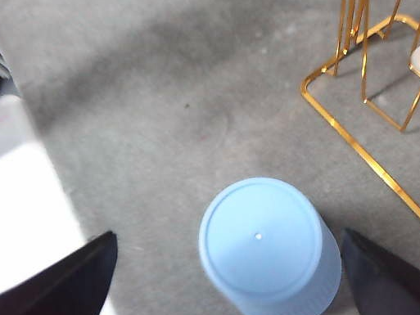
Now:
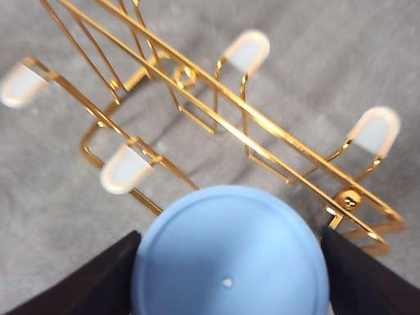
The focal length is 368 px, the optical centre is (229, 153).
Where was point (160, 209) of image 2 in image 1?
[373, 158]
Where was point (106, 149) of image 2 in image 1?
[323, 93]
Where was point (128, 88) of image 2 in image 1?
[358, 41]
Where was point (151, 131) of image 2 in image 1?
[373, 84]
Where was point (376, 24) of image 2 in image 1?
out of view
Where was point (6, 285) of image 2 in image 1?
[211, 190]
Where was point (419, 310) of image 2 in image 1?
on the gripper
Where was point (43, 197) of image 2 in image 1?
[258, 123]
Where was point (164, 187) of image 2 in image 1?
[379, 138]
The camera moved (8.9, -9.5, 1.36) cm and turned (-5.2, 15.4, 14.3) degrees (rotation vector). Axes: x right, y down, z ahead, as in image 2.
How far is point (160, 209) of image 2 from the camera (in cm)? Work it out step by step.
In image 1: (373, 158)
Lens distortion: small
Corrected for the turn = (373, 158) rotated by (5.2, -15.4, -14.3) degrees = (262, 104)
Shift in y = 104 - 209 = -105 px
Pixels from centre = 104 - 153 = -49 px
Depth = (focal length × move down - pixels from centre × move ahead) / shift = (368 × (-9.5) - (-49) × 1.36) / (-105) = (-3496 - (-66.64)) / (-105) = -3429.36 / (-105) = 32.7 cm
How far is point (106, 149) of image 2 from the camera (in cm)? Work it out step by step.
In image 1: (323, 93)
Lens distortion: small
Corrected for the turn = (323, 93) rotated by (5.2, -15.4, -14.3) degrees = (202, 51)
Shift in y = 51 - 149 = -98 px
Pixels from centre = 51 - 153 = -102 px
Depth = (focal length × move down - pixels from centre × move ahead) / shift = (368 × (-9.5) - (-102) × 1.36) / (-98) = (-3496 - (-138.72)) / (-98) = -3357.28 / (-98) = 34.3 cm
